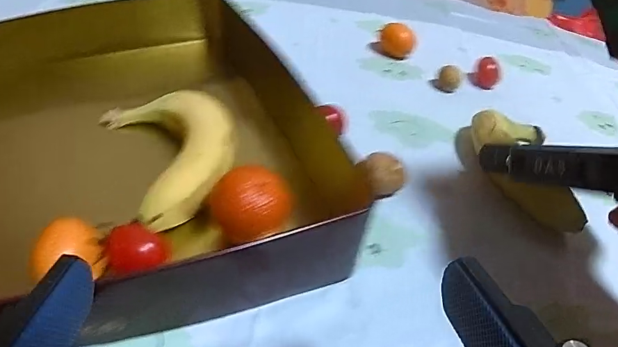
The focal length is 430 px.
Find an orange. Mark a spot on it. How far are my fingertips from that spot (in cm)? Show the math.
Where the fingertips would meet: at (264, 244), depth ≈ 13.1 cm
Orange: at (252, 199), depth ≈ 19.8 cm
Ahead = object depth - fingertip depth = 19.8 - 13.1 = 6.7 cm
Right of the fingertips ≈ -0.5 cm
Down from the fingertips ≈ -0.4 cm
Straight-line distance = √(ahead² + right² + down²) = √(6.7² + (-0.5)² + (-0.4)²) = 6.7 cm
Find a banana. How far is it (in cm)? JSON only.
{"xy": [194, 117], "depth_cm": 26.3}
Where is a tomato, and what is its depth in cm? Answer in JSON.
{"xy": [136, 249], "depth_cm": 18.5}
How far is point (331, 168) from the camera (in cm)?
22.1
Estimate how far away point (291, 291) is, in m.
0.191
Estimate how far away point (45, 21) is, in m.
0.331
